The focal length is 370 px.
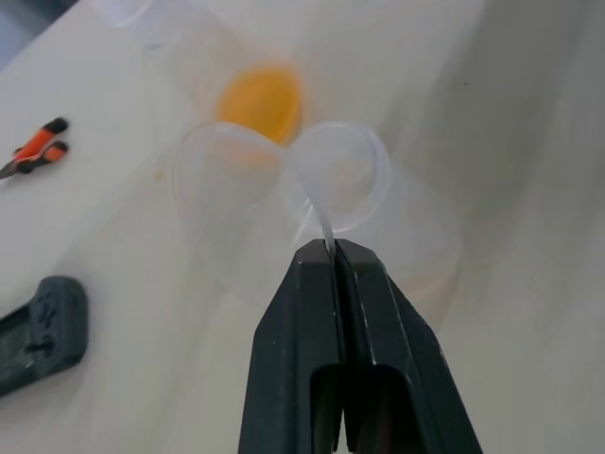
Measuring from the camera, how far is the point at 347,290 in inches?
2.80

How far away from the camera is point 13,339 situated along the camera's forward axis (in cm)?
39.4

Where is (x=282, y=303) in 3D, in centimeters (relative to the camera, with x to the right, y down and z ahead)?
(-0.4, 1.4, 6.8)

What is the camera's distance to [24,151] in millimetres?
502

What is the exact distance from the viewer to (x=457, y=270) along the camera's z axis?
8.88 inches

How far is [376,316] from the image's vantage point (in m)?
0.064

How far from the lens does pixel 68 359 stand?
0.345 m

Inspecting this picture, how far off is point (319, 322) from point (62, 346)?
37.9 cm

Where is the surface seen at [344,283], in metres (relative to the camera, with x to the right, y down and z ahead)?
(0.008, 0.011, 0.073)

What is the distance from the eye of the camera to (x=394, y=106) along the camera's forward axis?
0.284 meters

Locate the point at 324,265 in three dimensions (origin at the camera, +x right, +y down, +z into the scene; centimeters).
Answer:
(0.4, 0.8, 7.6)

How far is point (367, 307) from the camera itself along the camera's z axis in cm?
6.5

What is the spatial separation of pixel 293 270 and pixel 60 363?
370 mm

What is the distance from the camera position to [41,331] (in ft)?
1.201
